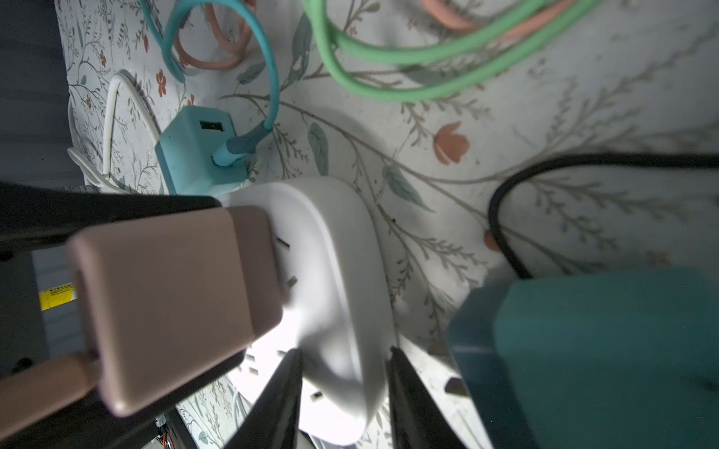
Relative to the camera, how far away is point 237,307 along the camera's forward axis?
0.074 metres

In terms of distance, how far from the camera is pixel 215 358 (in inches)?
2.69

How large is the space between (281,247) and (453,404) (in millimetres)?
86

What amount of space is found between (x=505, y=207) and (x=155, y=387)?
0.327ft

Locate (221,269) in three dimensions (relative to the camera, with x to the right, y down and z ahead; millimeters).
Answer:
(-35, 14, 71)

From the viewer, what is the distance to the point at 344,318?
0.261ft

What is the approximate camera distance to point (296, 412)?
81 mm

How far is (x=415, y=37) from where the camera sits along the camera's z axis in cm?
7.9

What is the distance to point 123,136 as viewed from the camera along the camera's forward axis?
25.5 centimetres

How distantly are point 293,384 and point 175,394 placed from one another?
0.031 metres

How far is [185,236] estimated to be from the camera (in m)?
0.064

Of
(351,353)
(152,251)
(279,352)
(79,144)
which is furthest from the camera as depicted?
(79,144)

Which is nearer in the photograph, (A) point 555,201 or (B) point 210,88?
(A) point 555,201

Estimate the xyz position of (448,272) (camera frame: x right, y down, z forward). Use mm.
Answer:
(35, 18, 88)

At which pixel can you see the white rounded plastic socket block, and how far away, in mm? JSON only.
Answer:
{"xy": [334, 253], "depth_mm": 78}

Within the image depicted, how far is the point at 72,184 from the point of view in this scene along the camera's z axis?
414 mm

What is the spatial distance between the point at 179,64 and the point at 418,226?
18.2cm

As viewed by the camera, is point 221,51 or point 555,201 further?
point 221,51
